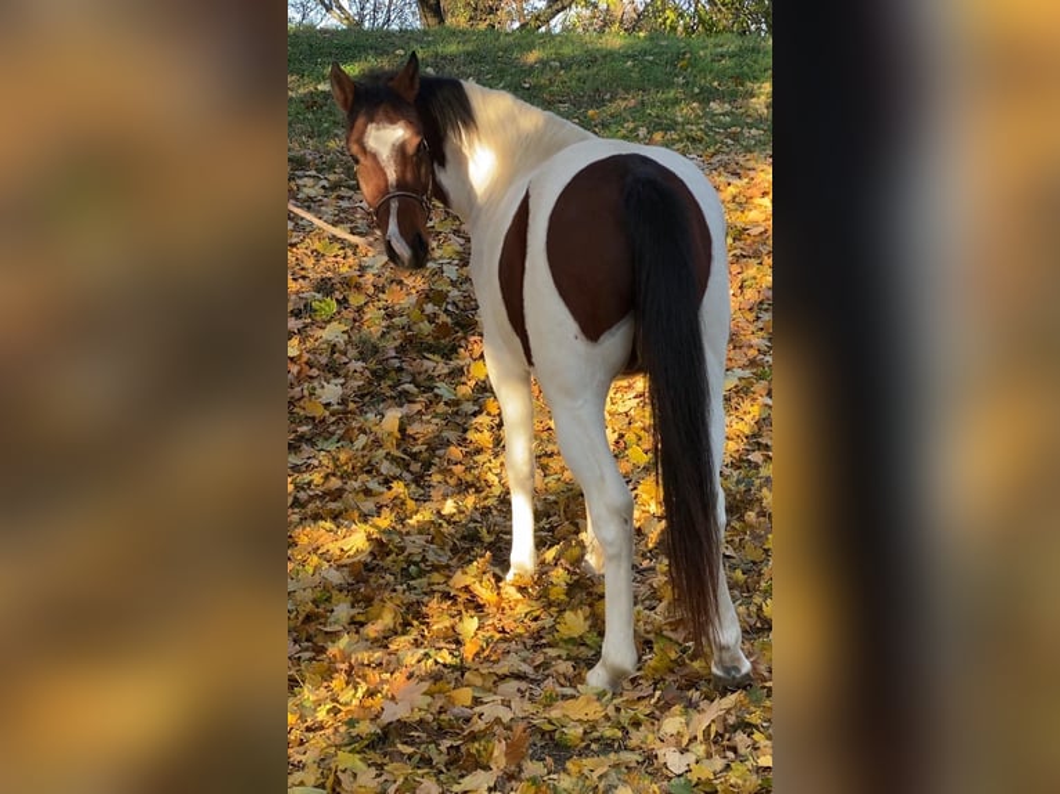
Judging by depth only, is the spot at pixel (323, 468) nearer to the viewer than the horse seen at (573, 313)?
No.
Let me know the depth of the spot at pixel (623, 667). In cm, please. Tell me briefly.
Around 414 cm.
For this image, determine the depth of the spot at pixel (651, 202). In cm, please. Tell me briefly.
About 393 cm.
